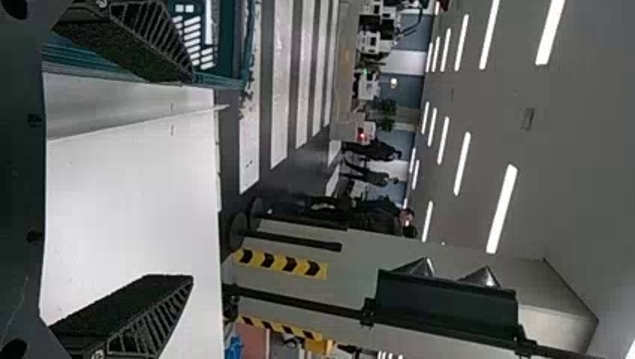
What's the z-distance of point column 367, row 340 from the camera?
2.662 metres
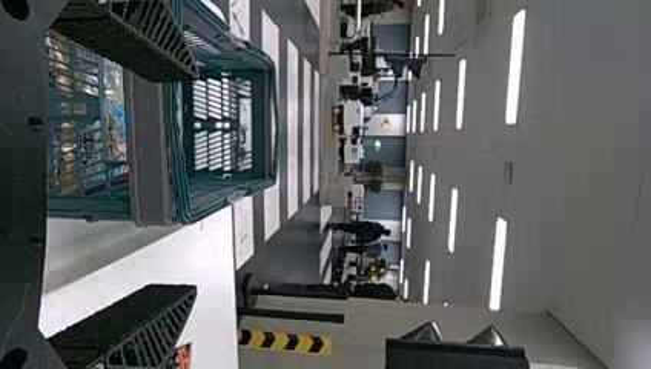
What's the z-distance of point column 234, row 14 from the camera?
2.461 metres
